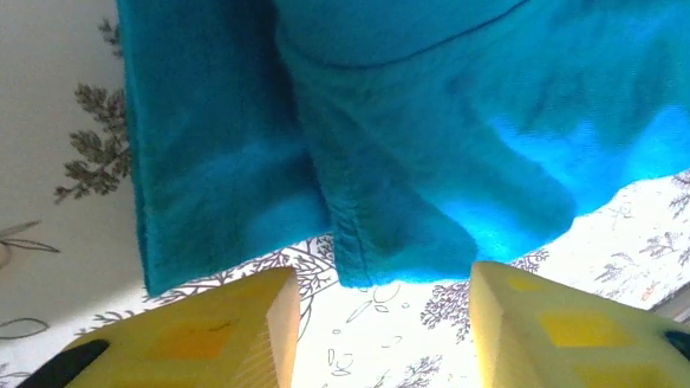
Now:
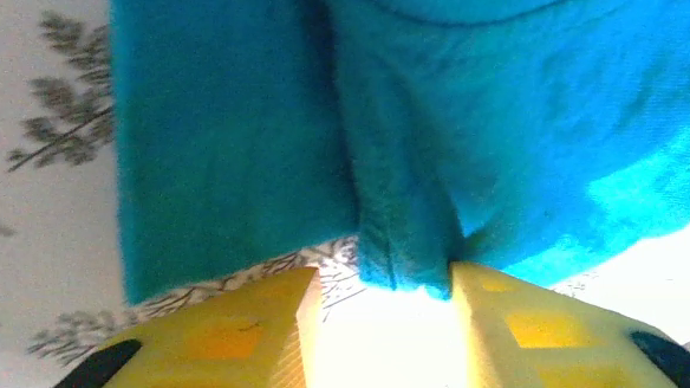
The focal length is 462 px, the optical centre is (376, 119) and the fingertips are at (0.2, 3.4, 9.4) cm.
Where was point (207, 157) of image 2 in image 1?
[203, 180]
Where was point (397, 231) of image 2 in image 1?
[359, 227]
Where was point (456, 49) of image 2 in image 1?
[375, 82]
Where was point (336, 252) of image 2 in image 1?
[312, 249]
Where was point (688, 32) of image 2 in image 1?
[570, 50]
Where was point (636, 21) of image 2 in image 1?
[524, 46]
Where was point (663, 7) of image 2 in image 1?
[547, 33]
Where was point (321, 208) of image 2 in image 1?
[298, 214]
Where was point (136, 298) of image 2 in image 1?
[154, 293]
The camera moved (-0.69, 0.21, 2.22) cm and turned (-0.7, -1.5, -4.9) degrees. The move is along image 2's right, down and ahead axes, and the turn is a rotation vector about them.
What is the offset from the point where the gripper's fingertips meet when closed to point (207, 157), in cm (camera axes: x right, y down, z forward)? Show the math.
Same point in image 1: (203, 180)
Lens distortion: small
With the camera's turn undone = (203, 180) rotated by (0.7, 1.5, 4.9) degrees = (213, 159)
Disparity in x = 213 − 207 = 6 px, too small to triangulate
Estimated depth ≈ 7.4 cm
Right of the camera = (x − centre x) × depth ÷ focal length = (207 − 376) × 7.4 ÷ 462 = -2.7 cm
Down from the camera = (y − centre y) × depth ÷ focal length = (157 − 119) × 7.4 ÷ 462 = 0.6 cm
From the fingertips = (right, down, depth) − fingertips = (-2.7, 0.6, 7.4) − (0.2, 3.4, 9.4) = (-2.9, -2.8, -2.0) cm
Between the fingers? no
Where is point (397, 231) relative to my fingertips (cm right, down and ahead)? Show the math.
Same point in image 1: (359, 227)
Lens distortion: small
With the camera's turn undone = (359, 227) rotated by (0.7, 1.5, 4.9) degrees = (362, 220)
Disparity in x = 362 − 397 = -35 px
Pixels from centre = 362 − 376 = -14 px
Depth = (focal length × move right − pixels from centre × move ahead) ÷ disparity = (462 × (-0.69) − (-14) × 2.22) ÷ (-35) = (-318.78 − (-31.08)) ÷ (-35) = -287.7 ÷ (-35) = 8.2 cm
Right of the camera = (x − centre x) × depth ÷ focal length = (397 − 376) × 8.2 ÷ 462 = 0.4 cm
Down from the camera = (y − centre y) × depth ÷ focal length = (231 − 119) × 8.2 ÷ 462 = 2.0 cm
From the fingertips = (right, down, depth) − fingertips = (0.4, 2.0, 8.2) − (0.2, 3.4, 9.4) = (0.2, -1.4, -1.2) cm
Between the fingers? maybe
